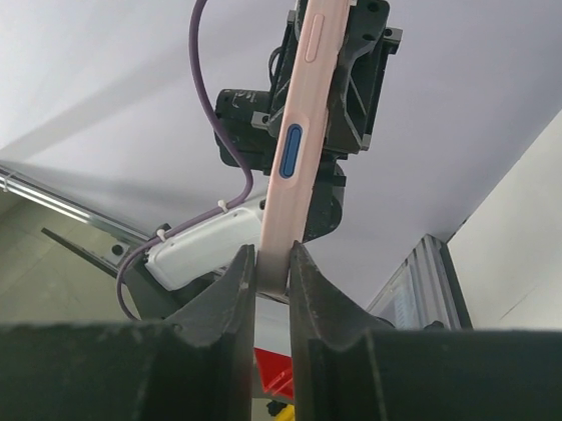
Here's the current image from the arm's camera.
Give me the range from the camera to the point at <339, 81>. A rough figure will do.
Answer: 18 centimetres
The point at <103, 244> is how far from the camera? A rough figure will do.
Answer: 88 centimetres
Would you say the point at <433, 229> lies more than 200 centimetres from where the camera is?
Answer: no
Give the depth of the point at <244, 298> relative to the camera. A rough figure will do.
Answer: 9 centimetres
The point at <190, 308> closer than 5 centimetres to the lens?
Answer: no
